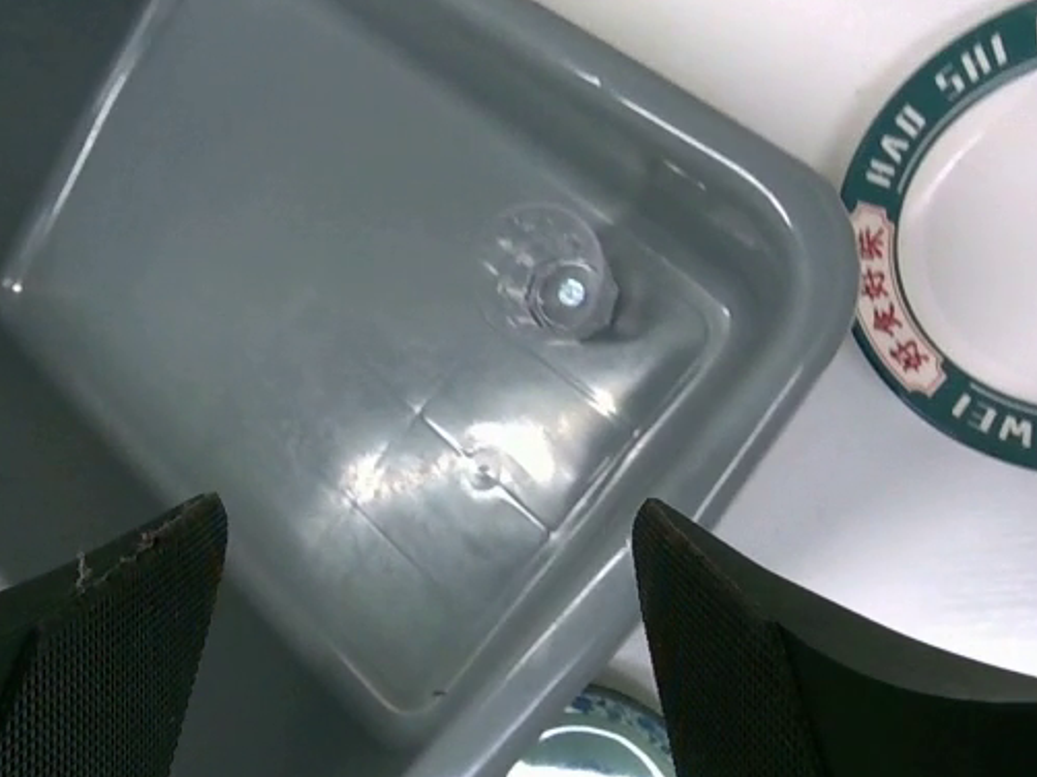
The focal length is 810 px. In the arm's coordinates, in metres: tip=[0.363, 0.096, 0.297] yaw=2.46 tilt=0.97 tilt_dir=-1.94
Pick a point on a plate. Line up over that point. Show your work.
Plate: at (973, 172)
Spot straight below the gripper: (684, 463)
Error right in the image ≈ 0.126 m
Error up in the image ≈ 0.128 m
Image right, in the arm's axes = (cos(yaw), sin(yaw)) = (cos(2.46), sin(2.46)) = (-0.777, 0.630)
Image up, in the arm's axes = (-sin(yaw), cos(yaw)) = (-0.630, -0.777)
Move = error right × image right + error up × image up = 0.126 × (-0.777, 0.630) + 0.128 × (-0.630, -0.777) = (-0.179, -0.020) m
Goal = tip + move = (0.363, 0.096) + (-0.179, -0.020) = (0.184, 0.076) m
Length of the move = √((-0.179)² + (-0.020)²) = 0.180 m
Lined up before the move (within 0.02 m)? 0.180 ≥ 0.02, so no
